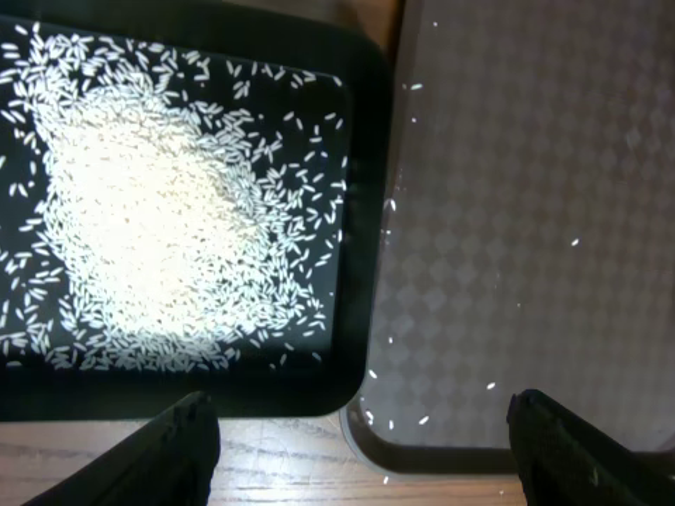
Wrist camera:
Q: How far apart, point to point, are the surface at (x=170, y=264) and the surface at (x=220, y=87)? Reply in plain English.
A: The vector from the surface at (x=170, y=264) to the surface at (x=220, y=87) has a length of 94mm.
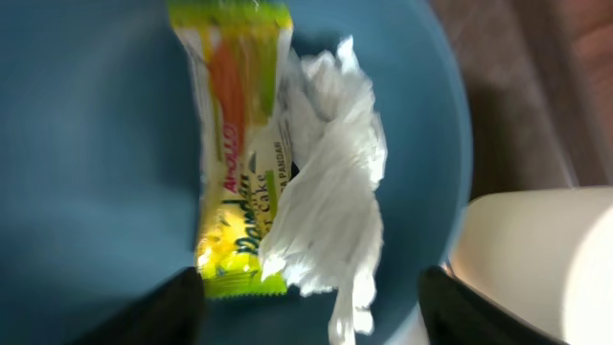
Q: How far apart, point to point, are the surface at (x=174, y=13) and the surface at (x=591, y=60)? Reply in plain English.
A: The vector from the surface at (x=174, y=13) to the surface at (x=591, y=60) has a length of 233mm.
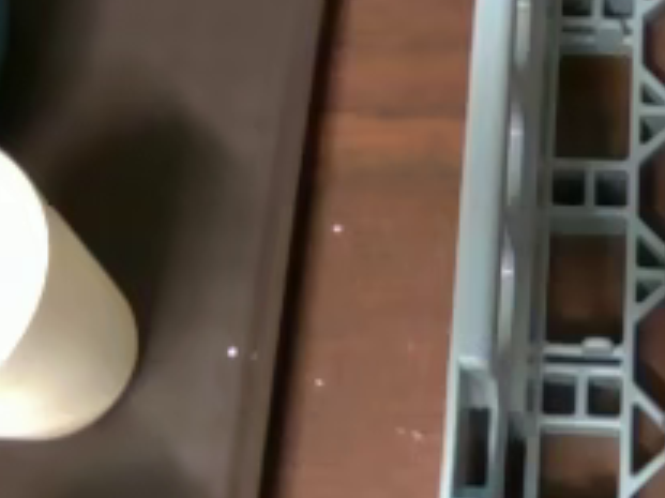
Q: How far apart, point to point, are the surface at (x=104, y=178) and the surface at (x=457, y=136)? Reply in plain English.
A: The vector from the surface at (x=104, y=178) to the surface at (x=457, y=136) has a length of 120mm.
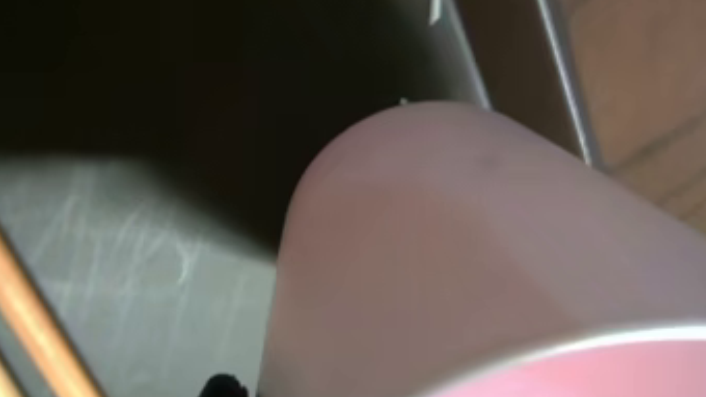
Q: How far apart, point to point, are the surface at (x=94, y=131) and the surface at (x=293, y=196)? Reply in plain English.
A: The vector from the surface at (x=94, y=131) to the surface at (x=293, y=196) has a length of 42mm.
